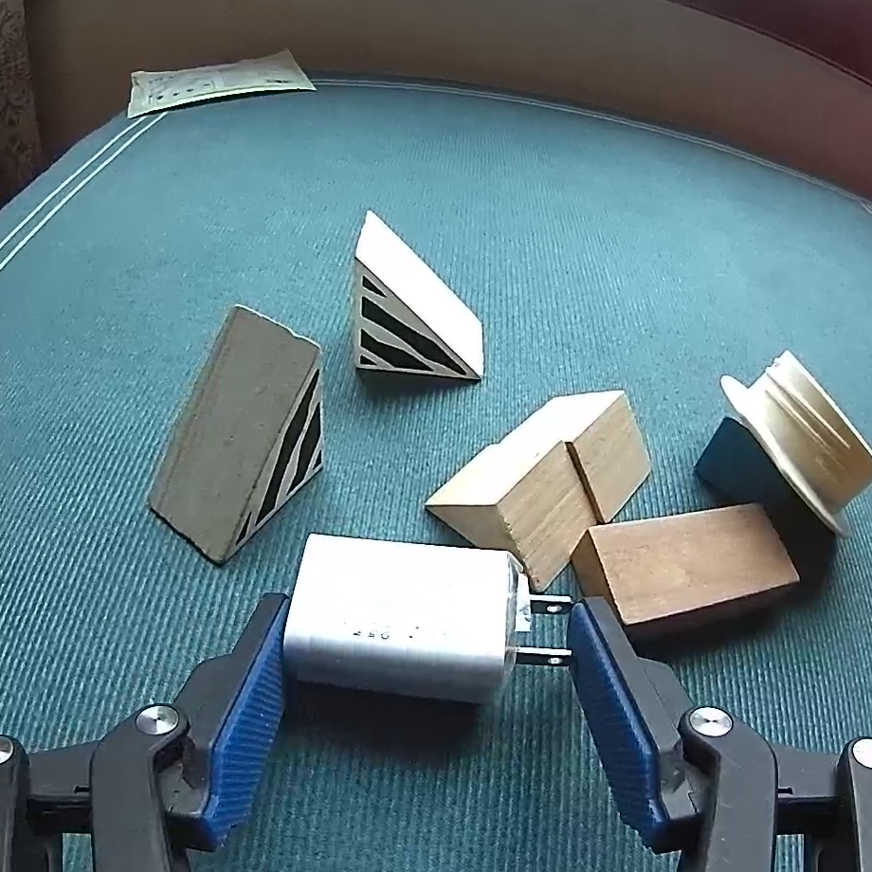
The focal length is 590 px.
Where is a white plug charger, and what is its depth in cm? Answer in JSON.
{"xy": [384, 617], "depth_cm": 10.6}
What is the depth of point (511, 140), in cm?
33.7
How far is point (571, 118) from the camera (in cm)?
39.1
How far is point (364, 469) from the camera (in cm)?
15.9
